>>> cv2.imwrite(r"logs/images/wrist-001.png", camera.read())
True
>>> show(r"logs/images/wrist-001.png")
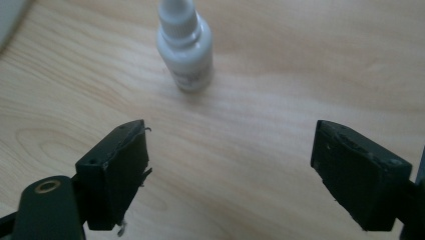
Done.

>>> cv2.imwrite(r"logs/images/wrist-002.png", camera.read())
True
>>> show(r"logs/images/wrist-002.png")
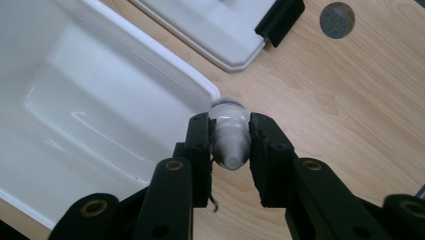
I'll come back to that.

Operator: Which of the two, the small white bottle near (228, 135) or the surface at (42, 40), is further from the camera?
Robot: surface at (42, 40)
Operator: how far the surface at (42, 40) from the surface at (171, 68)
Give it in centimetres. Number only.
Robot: 16.7
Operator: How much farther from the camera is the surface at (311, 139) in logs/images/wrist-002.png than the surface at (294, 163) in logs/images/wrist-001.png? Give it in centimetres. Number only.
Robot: 15.7
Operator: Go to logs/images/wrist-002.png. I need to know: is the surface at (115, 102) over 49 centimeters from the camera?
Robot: No.
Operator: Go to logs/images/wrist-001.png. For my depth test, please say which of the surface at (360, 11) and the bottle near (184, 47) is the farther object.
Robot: surface at (360, 11)
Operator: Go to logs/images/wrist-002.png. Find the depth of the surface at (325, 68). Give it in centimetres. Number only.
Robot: 30.2
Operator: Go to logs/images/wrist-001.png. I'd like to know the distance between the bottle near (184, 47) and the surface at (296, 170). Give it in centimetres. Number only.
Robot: 11.0
